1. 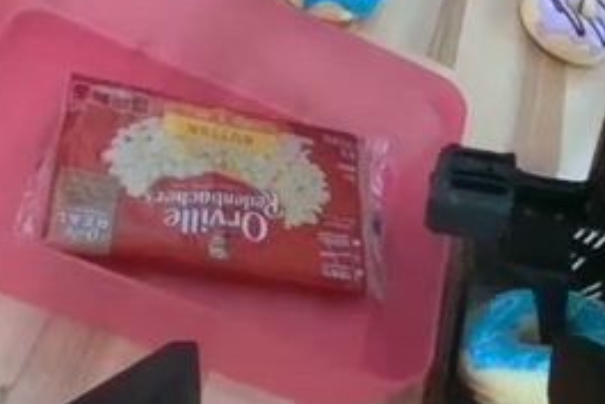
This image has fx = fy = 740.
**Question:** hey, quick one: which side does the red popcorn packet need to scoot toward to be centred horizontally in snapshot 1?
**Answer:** right

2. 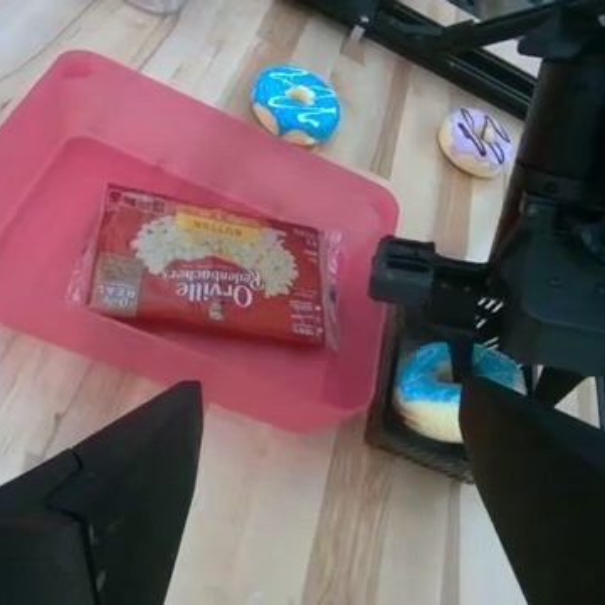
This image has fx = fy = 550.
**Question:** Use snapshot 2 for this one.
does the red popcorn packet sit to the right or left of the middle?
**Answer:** left

